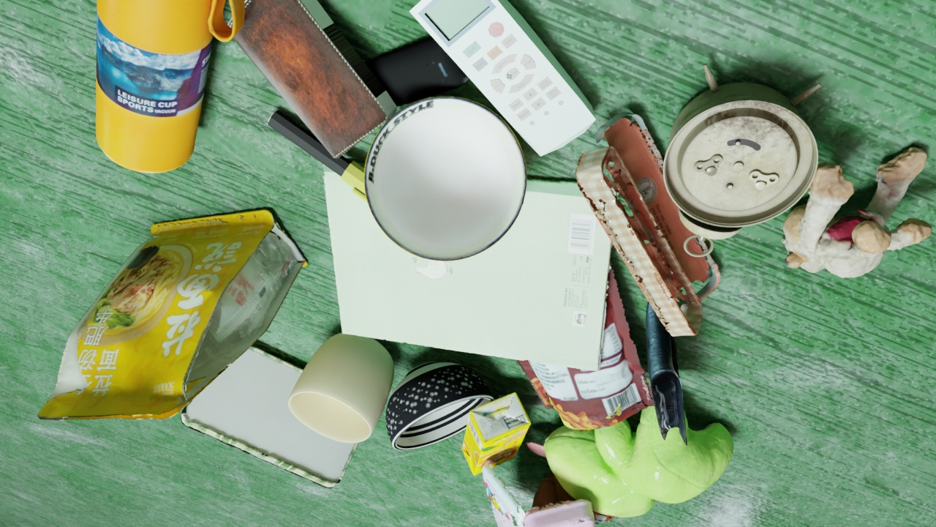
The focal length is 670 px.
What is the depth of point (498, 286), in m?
0.59
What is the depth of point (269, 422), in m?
0.79
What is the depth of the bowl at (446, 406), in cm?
73.9
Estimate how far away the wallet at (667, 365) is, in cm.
60.5
